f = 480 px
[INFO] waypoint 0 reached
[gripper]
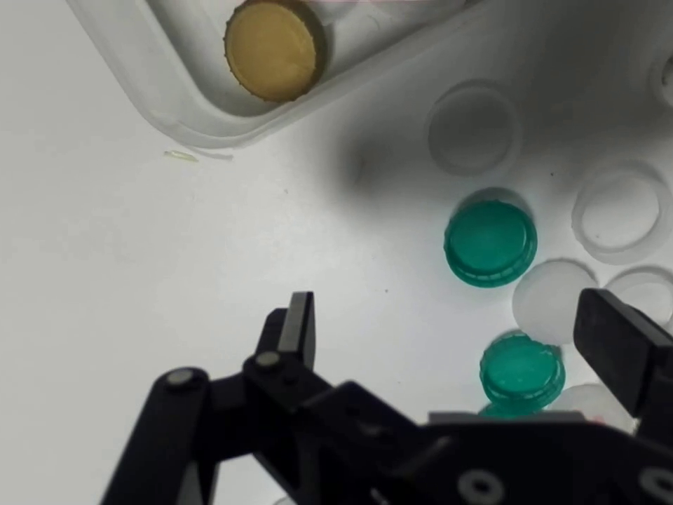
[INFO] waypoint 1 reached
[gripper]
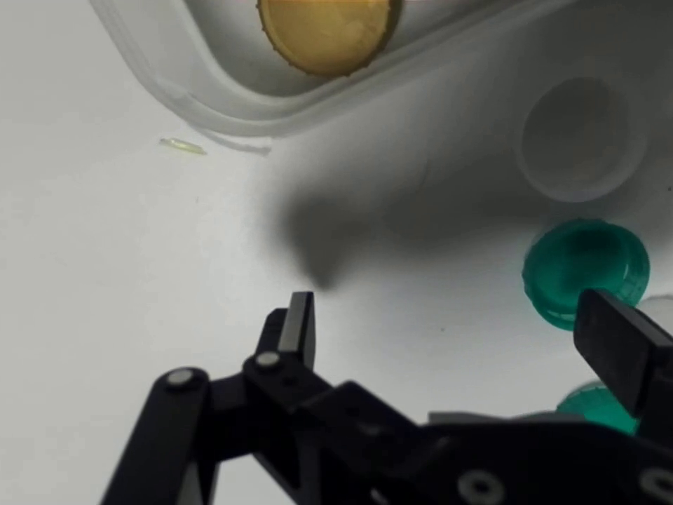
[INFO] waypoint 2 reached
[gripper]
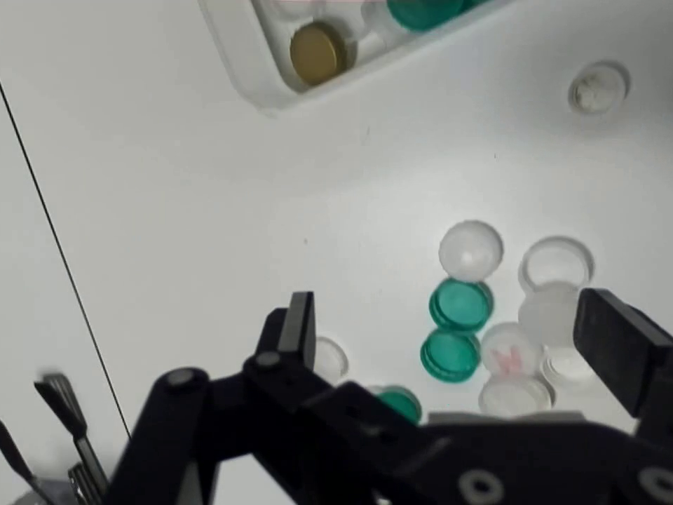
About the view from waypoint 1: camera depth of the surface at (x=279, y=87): 15.3 centimeters
